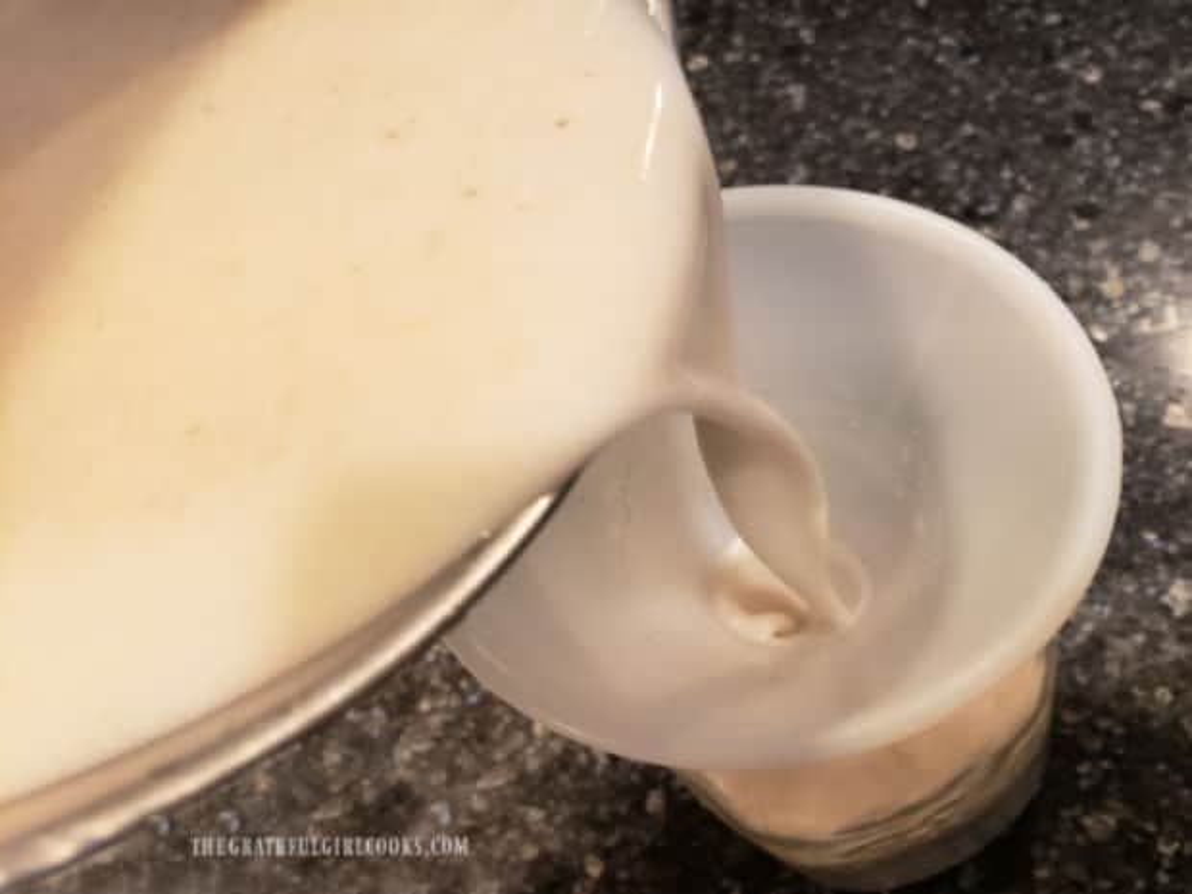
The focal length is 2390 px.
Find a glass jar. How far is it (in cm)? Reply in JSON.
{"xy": [900, 791], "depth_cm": 50.8}
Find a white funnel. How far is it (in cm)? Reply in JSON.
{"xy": [906, 493], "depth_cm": 52.7}
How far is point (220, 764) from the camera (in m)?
0.345
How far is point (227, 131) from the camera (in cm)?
42.1
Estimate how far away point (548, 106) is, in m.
0.405
